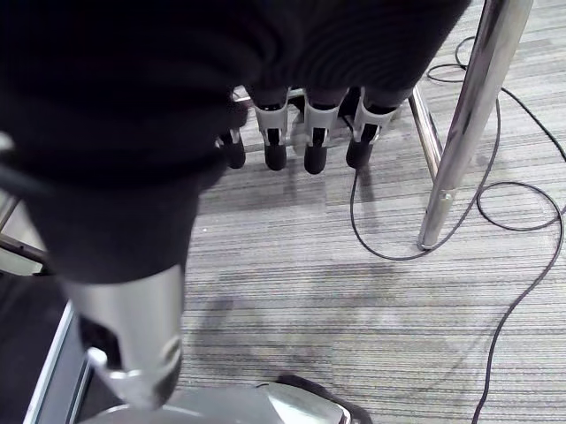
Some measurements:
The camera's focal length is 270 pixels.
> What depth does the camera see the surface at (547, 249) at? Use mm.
Approximately 509 millimeters.
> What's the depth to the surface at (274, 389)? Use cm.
It's 27.6 centimeters away.
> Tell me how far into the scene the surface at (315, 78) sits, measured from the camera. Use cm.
Looks like 7.3 centimeters.
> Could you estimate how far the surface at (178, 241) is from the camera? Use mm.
About 65 millimeters from the camera.
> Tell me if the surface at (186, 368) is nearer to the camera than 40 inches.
yes
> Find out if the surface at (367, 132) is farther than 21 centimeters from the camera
no
